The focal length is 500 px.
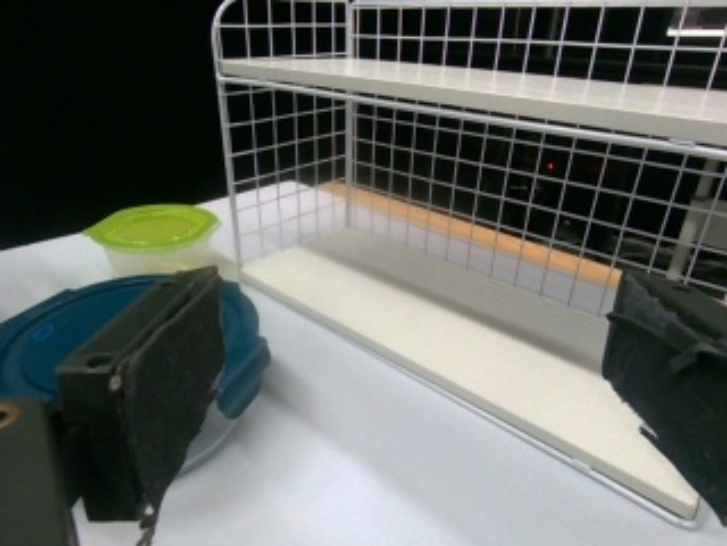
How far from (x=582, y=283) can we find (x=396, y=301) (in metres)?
0.20

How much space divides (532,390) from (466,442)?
0.199 feet

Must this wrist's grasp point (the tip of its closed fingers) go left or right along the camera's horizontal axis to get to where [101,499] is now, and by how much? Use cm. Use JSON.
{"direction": "left", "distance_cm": 4.6}

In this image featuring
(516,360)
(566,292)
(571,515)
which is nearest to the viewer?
(571,515)

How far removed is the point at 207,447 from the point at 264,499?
50 millimetres

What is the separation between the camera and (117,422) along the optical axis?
6.4cm

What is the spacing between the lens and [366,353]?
0.38 metres

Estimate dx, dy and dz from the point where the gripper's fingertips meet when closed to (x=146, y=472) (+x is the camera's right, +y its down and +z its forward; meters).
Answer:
(-0.040, 0.022, -0.043)

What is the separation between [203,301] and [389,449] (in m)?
0.24

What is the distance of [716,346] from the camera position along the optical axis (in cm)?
6.3

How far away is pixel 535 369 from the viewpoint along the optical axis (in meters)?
0.35

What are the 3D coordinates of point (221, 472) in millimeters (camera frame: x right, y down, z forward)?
(-80, 113, 280)

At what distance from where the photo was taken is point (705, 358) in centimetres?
6.4

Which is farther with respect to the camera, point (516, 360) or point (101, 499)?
point (516, 360)

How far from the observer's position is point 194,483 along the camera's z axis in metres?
0.27

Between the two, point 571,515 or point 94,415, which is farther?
point 571,515

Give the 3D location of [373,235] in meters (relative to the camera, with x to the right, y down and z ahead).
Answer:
(0.012, -0.042, 0.557)

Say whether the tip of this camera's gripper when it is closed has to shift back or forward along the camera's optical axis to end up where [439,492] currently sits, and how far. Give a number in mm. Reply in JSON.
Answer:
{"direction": "forward", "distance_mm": 158}

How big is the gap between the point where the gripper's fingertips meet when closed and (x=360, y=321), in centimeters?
28.8

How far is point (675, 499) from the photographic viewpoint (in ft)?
0.83

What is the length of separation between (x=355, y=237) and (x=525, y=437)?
30.4 centimetres

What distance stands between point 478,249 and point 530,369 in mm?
220

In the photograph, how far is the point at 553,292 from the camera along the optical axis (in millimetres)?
462

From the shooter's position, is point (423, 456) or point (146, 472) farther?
point (423, 456)

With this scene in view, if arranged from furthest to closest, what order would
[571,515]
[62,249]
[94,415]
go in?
[62,249] > [571,515] > [94,415]

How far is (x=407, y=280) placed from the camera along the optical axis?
46.1cm

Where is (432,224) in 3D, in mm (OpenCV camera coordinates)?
(86, -60, 609)
